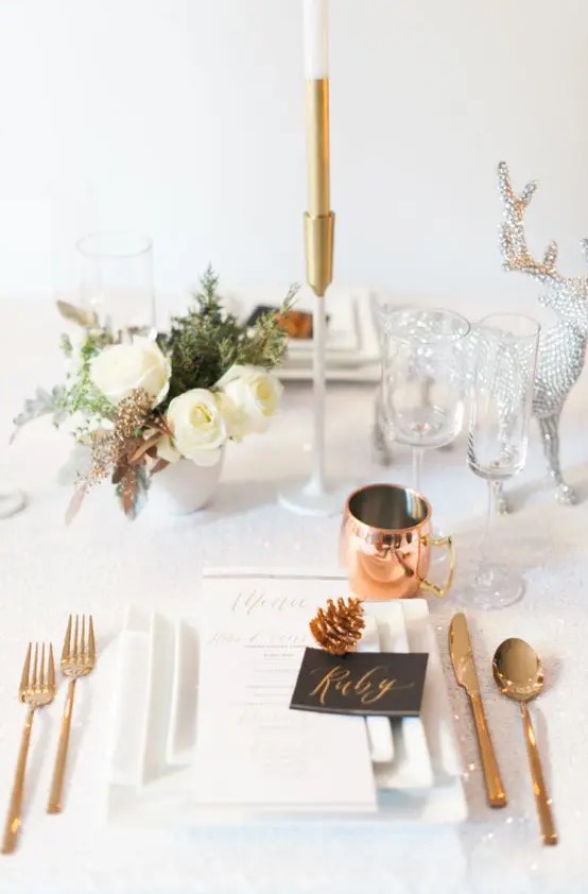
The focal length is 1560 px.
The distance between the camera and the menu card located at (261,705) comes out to 1.14 m.
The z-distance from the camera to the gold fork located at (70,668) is 1.22 m.
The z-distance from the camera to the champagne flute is 1.31 m.
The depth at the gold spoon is 1.20 m.
